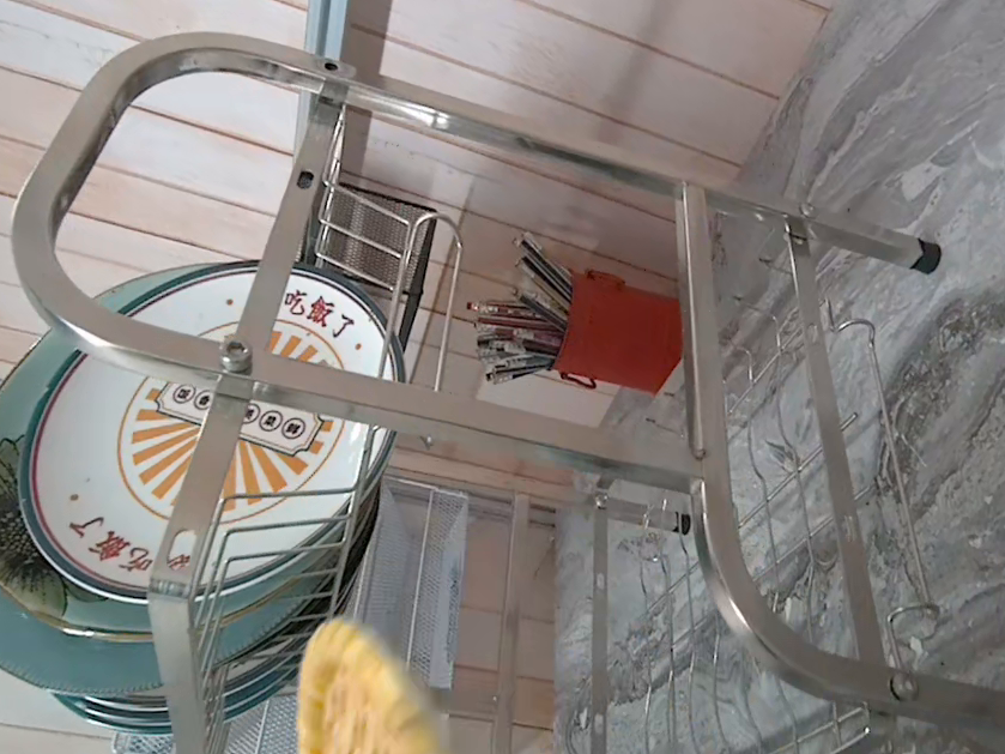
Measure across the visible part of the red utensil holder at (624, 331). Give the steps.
Physical span ~ 8.4 cm
Opposite edges: (612, 382), (635, 291)
Span in the image = sqrt((635 - 612)**2 + (382 - 291)**2) = 94 px
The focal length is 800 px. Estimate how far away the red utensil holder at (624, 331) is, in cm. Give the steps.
Depth = focal length * physical span / span in the image = 800 * 8.4 / 94 = 71.5 cm
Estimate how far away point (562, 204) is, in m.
0.795
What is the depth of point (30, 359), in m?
0.413
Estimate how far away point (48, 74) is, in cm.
73.0
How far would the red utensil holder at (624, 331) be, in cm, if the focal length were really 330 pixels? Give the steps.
Depth = focal length * physical span / span in the image = 330 * 8.4 / 94 = 29.5 cm
